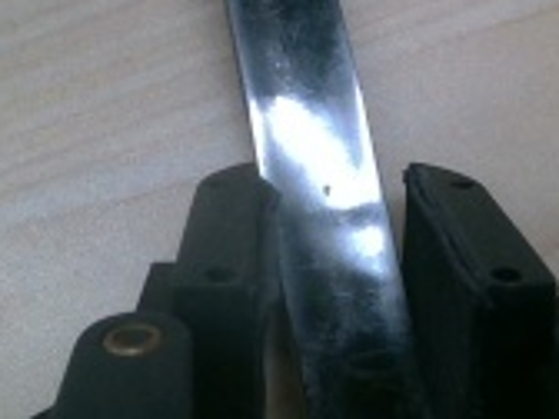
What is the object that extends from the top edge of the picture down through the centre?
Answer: A flat, shiny metal strip
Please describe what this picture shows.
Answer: A flat, shiny metal strip lies between the two black jaws of a gripper, above a pale surface with a wood-like grain.
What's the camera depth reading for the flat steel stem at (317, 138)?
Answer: 9.2 cm
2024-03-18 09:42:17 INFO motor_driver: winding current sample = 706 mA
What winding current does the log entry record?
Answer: 706 mA
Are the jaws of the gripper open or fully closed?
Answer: The jaws of the gripper are open.
